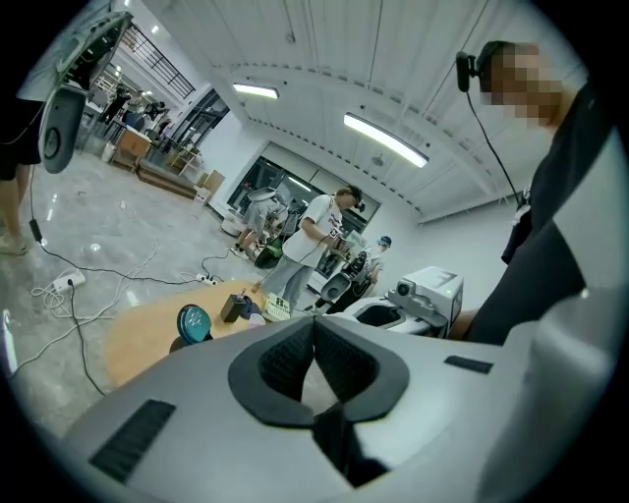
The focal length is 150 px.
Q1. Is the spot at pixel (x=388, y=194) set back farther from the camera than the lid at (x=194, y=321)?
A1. yep

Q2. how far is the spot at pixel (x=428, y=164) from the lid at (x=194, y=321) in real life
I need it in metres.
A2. approx. 2.870m

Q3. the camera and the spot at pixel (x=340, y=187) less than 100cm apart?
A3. nope

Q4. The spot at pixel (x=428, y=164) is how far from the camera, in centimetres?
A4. approx. 173.9cm

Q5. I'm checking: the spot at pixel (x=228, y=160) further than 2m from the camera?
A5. yep

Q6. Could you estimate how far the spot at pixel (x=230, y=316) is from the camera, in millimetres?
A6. approx. 586mm

